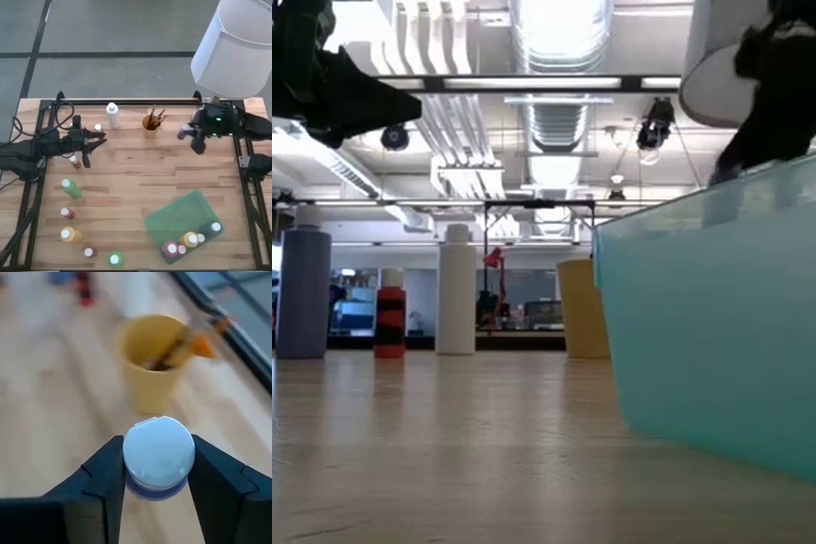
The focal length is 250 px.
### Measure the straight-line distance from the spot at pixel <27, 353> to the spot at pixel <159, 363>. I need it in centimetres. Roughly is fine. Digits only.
22

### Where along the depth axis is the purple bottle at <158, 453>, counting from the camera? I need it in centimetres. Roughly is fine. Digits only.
9

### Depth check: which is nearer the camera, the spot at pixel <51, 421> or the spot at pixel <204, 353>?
spot at pixel <204, 353>

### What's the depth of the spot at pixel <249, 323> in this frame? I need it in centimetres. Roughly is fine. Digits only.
163

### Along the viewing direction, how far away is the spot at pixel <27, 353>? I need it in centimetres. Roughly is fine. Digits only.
37

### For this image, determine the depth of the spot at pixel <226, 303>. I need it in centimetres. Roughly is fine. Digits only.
172

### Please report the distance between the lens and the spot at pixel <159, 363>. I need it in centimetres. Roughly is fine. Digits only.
27

